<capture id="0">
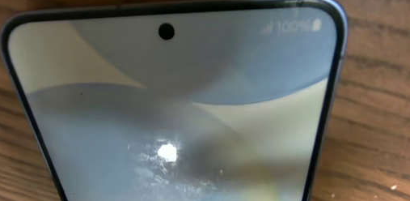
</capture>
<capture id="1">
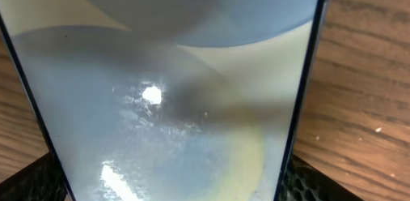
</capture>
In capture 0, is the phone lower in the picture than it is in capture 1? yes
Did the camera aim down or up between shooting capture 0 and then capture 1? down
